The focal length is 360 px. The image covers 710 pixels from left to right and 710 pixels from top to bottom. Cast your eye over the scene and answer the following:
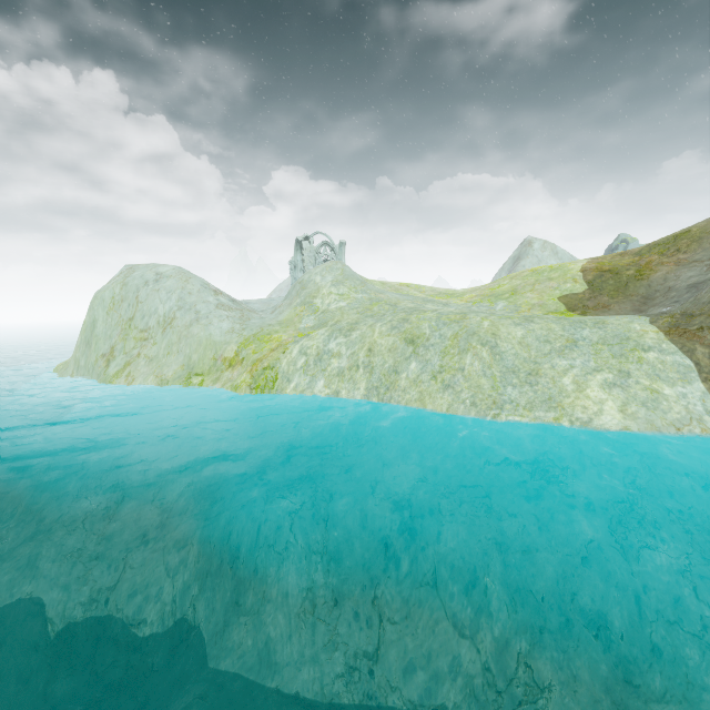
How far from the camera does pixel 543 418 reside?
41.9ft

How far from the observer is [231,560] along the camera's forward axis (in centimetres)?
1252

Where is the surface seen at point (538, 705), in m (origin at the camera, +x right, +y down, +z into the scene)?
(4.36, 8.32, 8.44)

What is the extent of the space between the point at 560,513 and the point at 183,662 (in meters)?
13.2

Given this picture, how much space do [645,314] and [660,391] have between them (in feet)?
22.5

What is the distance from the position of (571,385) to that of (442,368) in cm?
499

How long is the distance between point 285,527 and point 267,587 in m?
1.83

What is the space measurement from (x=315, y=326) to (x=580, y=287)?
56.2ft

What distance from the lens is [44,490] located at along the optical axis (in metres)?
17.6

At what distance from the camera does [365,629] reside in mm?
10594

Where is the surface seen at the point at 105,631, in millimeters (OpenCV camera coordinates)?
(-9433, 10483, 13445)

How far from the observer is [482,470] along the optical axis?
12109 millimetres

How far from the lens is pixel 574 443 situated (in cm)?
1172

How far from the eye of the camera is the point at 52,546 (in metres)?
14.8

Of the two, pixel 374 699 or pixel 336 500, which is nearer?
pixel 374 699

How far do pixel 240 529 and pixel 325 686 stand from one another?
528 centimetres

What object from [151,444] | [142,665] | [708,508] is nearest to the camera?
[708,508]

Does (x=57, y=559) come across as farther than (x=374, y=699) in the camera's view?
Yes

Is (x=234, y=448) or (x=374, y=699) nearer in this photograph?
(x=374, y=699)

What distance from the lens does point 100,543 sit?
1530 centimetres

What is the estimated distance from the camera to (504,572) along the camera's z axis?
994 cm

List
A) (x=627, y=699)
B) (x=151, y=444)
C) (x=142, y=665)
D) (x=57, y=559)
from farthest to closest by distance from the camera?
(x=151, y=444)
(x=57, y=559)
(x=142, y=665)
(x=627, y=699)

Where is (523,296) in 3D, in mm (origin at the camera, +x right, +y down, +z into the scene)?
(11422, -3958, 24125)
